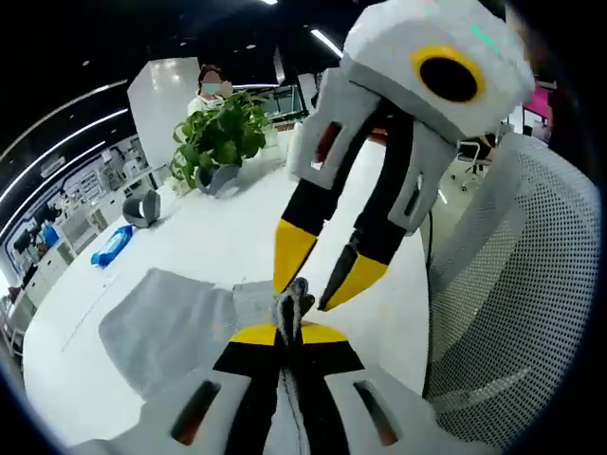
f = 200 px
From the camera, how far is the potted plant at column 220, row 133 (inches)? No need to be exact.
20 inches
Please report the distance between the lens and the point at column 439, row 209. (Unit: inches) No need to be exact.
62 inches
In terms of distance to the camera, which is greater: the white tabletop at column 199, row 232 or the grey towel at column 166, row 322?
the white tabletop
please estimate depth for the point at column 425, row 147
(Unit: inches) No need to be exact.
3 inches
